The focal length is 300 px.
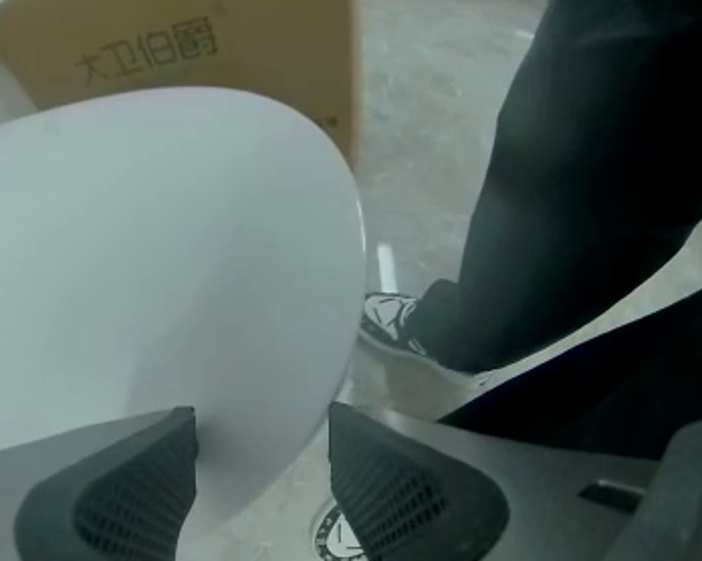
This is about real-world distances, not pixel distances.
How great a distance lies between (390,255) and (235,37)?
1.783 feet

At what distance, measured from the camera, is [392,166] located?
2.764ft

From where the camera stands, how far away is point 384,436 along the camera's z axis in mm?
82

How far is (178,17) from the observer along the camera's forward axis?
35.0 cm

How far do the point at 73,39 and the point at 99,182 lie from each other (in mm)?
573

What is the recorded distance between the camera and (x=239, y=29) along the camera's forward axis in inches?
15.60

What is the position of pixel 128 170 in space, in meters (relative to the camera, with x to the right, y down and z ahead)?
(-0.119, -0.062, 0.130)

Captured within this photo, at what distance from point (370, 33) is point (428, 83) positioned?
593 millimetres

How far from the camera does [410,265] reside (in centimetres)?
70.1

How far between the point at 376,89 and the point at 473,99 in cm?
36.0

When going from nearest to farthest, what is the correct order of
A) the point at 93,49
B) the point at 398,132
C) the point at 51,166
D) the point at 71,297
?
the point at 71,297
the point at 51,166
the point at 93,49
the point at 398,132

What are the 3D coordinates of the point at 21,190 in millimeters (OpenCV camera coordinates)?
(-207, -58, 115)

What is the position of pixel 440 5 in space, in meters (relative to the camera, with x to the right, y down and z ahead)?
(0.733, -1.790, 1.658)

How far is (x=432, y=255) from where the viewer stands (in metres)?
0.718

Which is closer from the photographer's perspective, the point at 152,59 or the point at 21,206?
the point at 21,206

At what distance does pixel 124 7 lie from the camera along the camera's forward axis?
0.303 meters

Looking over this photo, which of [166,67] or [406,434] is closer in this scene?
[406,434]

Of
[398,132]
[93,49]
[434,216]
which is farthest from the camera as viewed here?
[398,132]

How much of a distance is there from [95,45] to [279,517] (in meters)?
0.943

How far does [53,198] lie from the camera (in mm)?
117

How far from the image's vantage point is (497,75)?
1162mm

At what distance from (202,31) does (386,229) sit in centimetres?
56.9

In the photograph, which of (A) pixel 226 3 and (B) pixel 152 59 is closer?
(A) pixel 226 3
